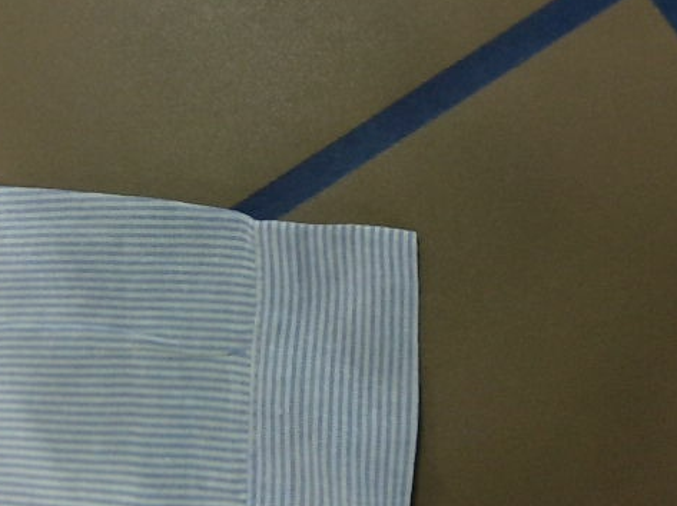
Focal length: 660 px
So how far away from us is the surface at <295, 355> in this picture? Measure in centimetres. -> 18.2 cm
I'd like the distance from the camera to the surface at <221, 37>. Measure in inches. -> 7.6 in
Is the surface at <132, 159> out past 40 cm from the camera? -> No
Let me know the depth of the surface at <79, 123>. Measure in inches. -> 7.8 in
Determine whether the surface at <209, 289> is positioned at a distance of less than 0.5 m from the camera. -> Yes
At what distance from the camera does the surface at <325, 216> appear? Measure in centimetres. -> 18.7 cm
